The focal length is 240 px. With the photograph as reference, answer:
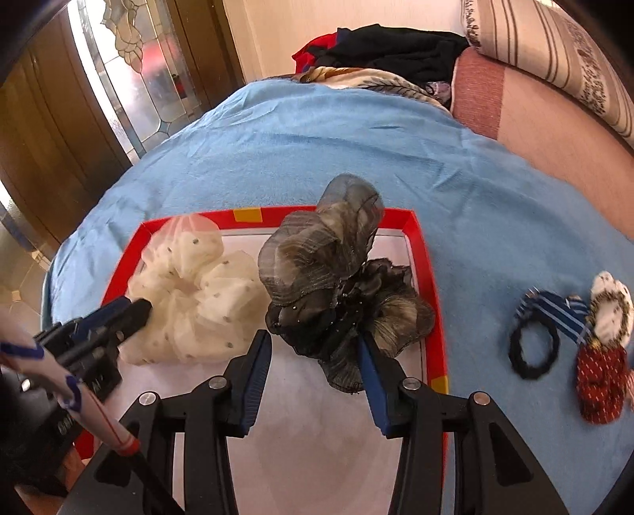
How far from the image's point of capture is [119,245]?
24.0cm

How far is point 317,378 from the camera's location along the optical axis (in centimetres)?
13.9

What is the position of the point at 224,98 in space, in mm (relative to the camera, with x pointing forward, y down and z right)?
(784, -743, -373)

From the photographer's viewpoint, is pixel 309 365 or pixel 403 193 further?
pixel 403 193

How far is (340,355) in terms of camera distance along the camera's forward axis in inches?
4.58

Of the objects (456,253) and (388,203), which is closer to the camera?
(456,253)

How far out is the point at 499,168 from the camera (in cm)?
24.5

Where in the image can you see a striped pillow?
(555,52)

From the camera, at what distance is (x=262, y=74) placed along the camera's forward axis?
0.809 meters

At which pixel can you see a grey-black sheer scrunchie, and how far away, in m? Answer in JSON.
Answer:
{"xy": [329, 269], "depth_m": 0.109}

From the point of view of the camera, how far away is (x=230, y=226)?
20.9 cm

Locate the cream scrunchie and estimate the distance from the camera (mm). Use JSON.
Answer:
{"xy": [198, 297], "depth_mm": 144}

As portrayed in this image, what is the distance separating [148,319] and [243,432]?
0.393 ft

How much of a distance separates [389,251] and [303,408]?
0.128 metres

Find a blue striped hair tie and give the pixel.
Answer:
(543, 329)

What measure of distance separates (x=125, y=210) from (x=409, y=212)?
38.9 cm

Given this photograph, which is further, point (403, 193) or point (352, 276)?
point (403, 193)

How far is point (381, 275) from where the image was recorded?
0.434 feet

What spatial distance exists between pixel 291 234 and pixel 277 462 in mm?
131

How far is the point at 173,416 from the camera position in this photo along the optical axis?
60mm

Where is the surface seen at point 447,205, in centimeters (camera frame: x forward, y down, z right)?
(21.5, -7.0, 13.8)
